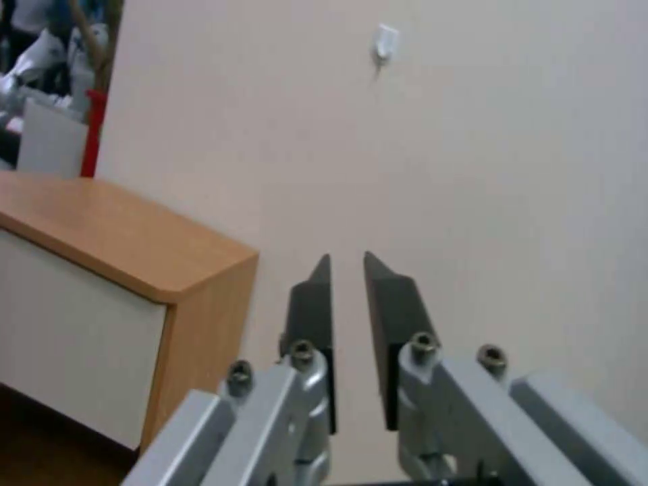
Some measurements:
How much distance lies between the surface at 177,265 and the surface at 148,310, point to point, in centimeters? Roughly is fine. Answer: 9 cm.
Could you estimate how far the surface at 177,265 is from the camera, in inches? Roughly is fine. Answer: 17 in.
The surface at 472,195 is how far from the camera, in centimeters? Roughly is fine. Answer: 57 cm.
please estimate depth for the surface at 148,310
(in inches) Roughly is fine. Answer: 14 in.
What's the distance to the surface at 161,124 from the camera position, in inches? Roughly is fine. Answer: 25 in.
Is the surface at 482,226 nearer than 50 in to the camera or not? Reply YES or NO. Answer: YES.
